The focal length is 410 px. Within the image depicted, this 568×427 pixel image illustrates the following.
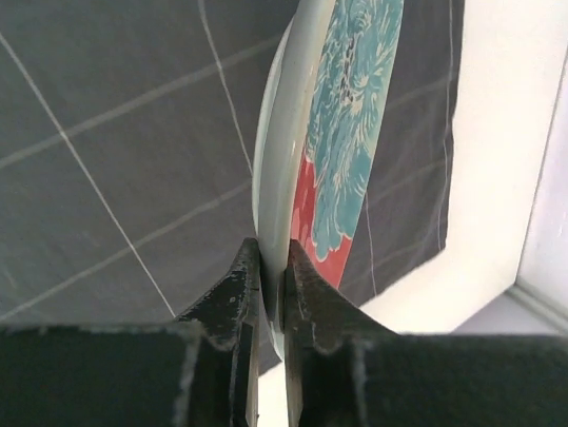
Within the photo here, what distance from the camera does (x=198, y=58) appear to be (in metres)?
0.237

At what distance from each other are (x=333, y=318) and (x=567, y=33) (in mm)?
493

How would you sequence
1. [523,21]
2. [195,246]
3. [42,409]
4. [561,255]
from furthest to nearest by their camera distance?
1. [561,255]
2. [523,21]
3. [195,246]
4. [42,409]

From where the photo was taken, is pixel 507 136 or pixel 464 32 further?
pixel 507 136

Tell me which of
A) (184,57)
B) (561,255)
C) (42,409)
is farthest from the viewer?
(561,255)

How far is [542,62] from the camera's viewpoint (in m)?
0.423

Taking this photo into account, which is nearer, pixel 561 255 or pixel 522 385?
pixel 522 385

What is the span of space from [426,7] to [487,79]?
12.2 centimetres

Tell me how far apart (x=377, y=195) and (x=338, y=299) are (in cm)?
30.6

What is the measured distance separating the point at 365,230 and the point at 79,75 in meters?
0.279

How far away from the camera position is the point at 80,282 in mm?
268

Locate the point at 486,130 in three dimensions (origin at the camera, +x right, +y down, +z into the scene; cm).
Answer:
(21.2, -8.7, 42.9)

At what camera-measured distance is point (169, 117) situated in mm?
245

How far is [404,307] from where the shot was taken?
52.1 cm

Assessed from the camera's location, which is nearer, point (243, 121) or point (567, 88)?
point (243, 121)

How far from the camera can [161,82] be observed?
23.3cm

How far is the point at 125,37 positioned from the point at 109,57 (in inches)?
0.54

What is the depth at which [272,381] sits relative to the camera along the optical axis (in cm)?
44.3

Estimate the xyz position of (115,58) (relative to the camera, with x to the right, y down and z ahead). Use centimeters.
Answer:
(-9.0, -8.2, 21.4)

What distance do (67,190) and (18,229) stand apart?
35 mm

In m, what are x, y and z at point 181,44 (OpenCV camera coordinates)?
(-0.058, -0.095, 0.228)

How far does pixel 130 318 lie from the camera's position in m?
0.305

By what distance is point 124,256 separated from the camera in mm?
277
